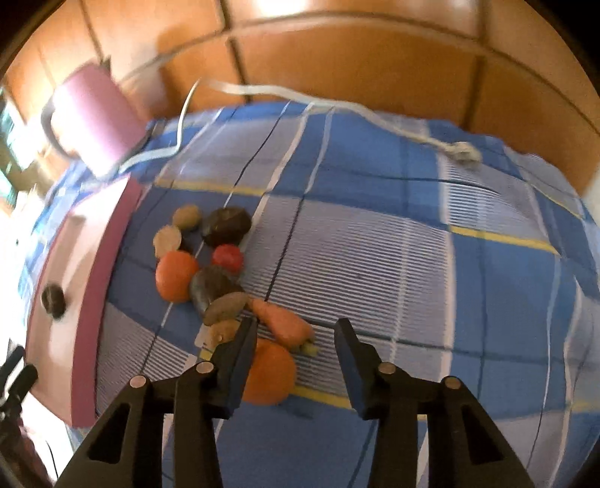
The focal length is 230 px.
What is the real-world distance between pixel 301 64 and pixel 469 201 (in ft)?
1.02

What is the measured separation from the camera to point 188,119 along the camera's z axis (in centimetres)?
34.9

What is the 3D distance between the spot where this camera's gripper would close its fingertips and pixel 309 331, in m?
0.009

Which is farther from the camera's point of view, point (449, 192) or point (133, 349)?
point (449, 192)

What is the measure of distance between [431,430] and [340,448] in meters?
0.08

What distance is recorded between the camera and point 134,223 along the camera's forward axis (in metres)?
0.22

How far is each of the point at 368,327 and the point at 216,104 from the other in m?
0.46

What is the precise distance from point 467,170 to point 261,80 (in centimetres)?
34.6

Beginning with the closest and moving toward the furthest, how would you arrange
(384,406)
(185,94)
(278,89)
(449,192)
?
(384,406) < (449,192) < (278,89) < (185,94)

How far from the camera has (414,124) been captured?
0.26 metres

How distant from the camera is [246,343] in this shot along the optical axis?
97mm

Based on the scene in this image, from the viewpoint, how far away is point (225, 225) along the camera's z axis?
17.4 centimetres

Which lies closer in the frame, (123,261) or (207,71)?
(123,261)

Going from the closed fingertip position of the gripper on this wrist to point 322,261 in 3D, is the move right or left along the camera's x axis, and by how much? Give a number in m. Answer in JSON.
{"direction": "right", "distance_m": 0.020}

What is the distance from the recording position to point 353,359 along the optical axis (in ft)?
0.27

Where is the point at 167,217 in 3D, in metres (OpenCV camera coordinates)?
(-0.138, -0.049, 0.220)

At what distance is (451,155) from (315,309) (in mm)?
231

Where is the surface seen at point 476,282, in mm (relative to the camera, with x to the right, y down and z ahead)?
(147, 16, 144)

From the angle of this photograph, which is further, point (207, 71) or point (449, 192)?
point (207, 71)

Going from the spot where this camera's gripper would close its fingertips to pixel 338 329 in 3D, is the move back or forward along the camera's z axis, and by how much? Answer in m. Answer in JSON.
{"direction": "back", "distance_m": 0.022}

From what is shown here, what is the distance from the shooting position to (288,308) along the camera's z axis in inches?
6.23

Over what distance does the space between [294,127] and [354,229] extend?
7.01 inches

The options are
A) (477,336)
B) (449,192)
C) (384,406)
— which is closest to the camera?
(384,406)

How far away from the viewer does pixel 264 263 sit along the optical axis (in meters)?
0.18

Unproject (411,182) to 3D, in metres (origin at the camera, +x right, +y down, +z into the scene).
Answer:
(0.113, -0.077, 0.194)

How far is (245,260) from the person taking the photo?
0.599 ft

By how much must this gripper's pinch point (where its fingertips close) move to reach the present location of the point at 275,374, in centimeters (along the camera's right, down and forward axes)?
(-1.1, 2.0, -2.3)
